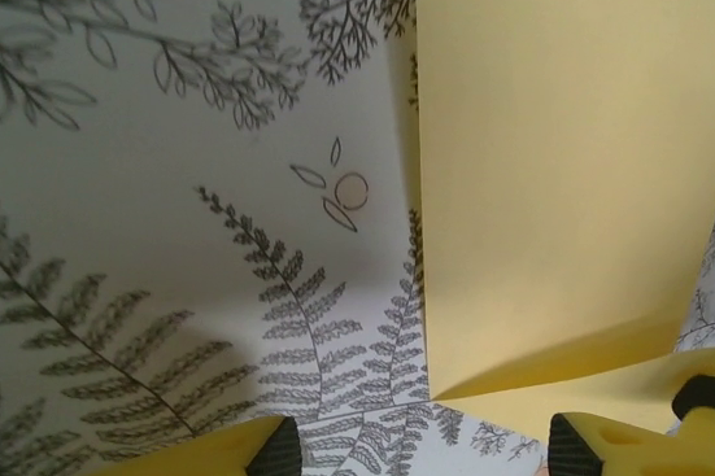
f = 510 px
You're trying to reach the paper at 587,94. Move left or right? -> Right
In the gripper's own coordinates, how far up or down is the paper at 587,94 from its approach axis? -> Up by 0.054 meters
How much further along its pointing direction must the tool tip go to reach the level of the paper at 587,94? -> Approx. 0.047 meters
